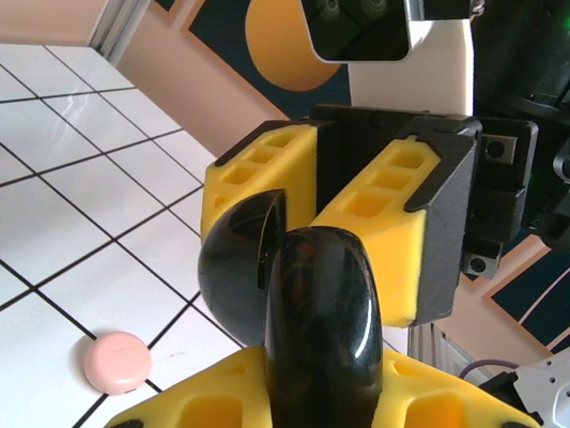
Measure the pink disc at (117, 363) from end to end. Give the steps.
Actual size ≈ 4.9 cm
Edge pixels: (105, 333), (129, 392)
Size in the image = sqrt((129 - 105)^2 + (392 - 333)^2) = 64 px
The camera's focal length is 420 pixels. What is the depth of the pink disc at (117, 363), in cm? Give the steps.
Depth = focal length * actual size / size in the image = 420 * 4.9 / 64 = 32.2 cm
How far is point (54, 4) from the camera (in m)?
0.598
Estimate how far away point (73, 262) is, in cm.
37.8
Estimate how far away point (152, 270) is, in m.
0.433
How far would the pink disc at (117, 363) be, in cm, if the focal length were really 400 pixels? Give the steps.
Depth = focal length * actual size / size in the image = 400 * 4.9 / 64 = 30.6 cm
